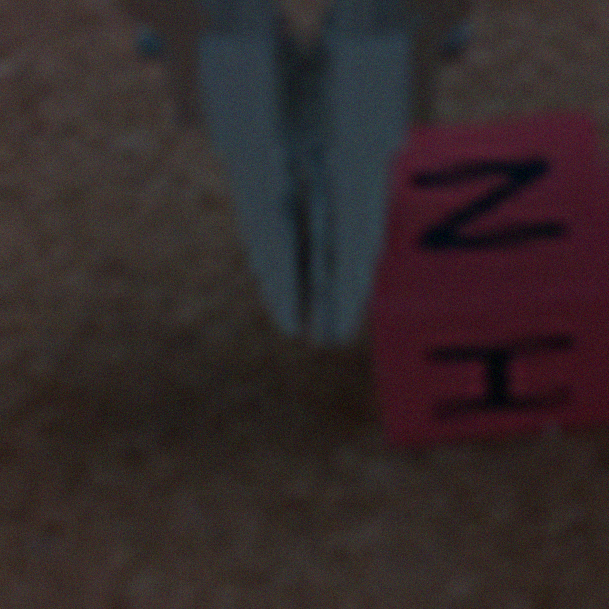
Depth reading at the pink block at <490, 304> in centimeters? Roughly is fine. Its depth is about 17 cm.
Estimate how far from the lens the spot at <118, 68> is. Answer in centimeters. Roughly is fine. Somewhere near 26 cm.
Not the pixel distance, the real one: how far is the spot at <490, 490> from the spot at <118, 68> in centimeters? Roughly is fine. I'd say 12 cm.
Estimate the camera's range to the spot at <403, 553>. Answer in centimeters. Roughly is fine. The spot at <403, 553> sits about 19 cm away.
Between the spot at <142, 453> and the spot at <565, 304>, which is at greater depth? The spot at <142, 453> is more distant.
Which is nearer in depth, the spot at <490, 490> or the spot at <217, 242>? Should be the spot at <490, 490>.
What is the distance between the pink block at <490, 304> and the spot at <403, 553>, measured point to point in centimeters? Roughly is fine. Roughly 4 cm in a straight line.
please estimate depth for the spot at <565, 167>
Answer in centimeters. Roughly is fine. Depth: 18 cm.
